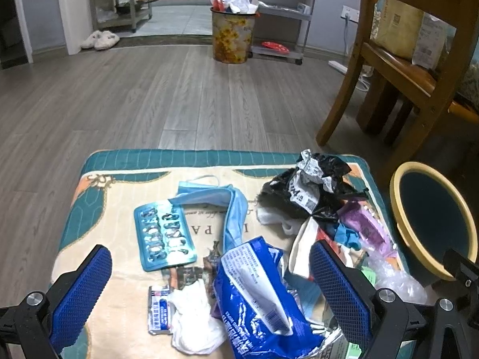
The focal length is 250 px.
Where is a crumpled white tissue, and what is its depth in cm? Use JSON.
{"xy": [195, 320], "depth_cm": 22.8}
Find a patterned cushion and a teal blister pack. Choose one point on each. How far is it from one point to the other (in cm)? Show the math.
Patterned cushion: at (99, 217), depth: about 31.8 cm
Teal blister pack: at (163, 235), depth: about 30.0 cm
Gap in the image plane: about 9.9 cm
Depth gap = 31.8 - 30.0 = 1.8 cm
Total distance = sqrt(gap in the image plane^2 + depth gap^2) = sqrt(9.9^2 + 1.8^2) = 10.1 cm
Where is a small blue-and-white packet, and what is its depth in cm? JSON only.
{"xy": [159, 312], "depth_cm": 23.4}
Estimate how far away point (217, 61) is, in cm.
124.9
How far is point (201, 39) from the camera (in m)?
1.505
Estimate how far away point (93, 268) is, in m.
0.088
